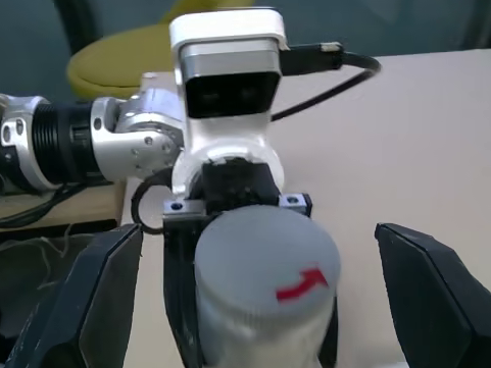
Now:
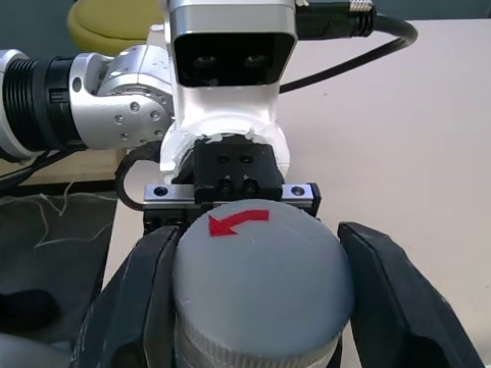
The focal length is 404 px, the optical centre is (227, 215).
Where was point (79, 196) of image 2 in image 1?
[78, 237]
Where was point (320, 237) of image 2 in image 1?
moved
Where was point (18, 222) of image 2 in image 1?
[20, 265]
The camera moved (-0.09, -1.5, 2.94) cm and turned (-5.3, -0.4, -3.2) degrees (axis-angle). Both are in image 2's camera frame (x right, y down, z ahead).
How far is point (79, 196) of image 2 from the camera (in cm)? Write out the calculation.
Same point in image 1: (78, 237)
Lens distortion: small
Without the rotation = (78, 237) rotated by (5.3, 0.4, 3.2) degrees = (81, 191)
Parallax in y = 191 - 196 = -5 px, too small to triangulate
Estimated depth ≈ 115.3 cm
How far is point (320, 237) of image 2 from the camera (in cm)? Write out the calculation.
Same point in image 1: it moved, so can't triangulate
Estimated depth ≈ 11.5 cm
